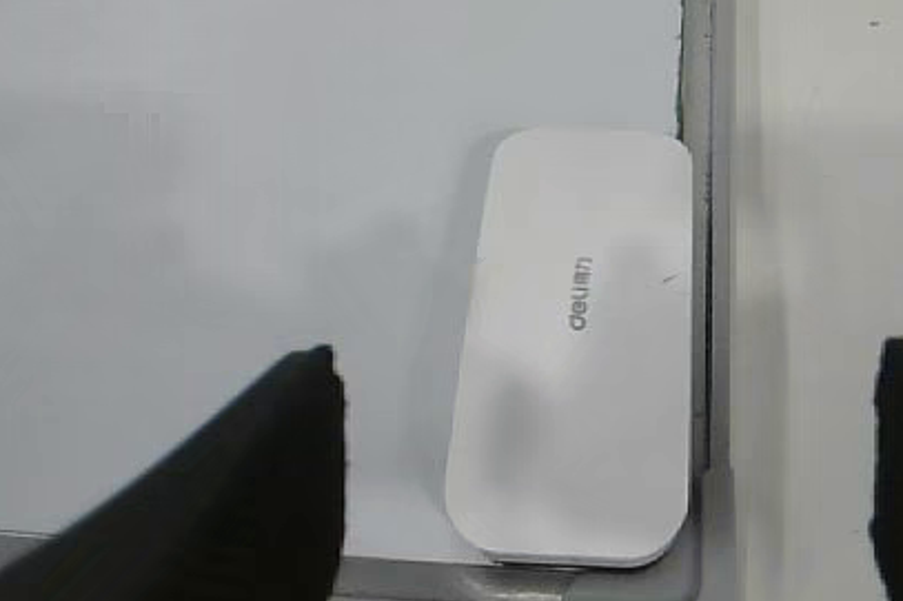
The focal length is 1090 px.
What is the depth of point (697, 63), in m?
0.387
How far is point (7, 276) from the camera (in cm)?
33.8
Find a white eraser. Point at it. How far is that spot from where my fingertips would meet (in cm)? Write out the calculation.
Where the fingertips would meet: at (604, 416), depth ≈ 12.1 cm
White eraser: at (573, 342), depth ≈ 29.1 cm
Forward = object depth - fingertip depth = 29.1 - 12.1 = 17.0 cm
Right of the fingertips ≈ -1.0 cm
Down from the fingertips ≈ 1.6 cm
Distance = √(forward² + right² + down²) = √(17.0² + (-1.0)² + 1.6²) = 17.1 cm
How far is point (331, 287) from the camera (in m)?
0.336
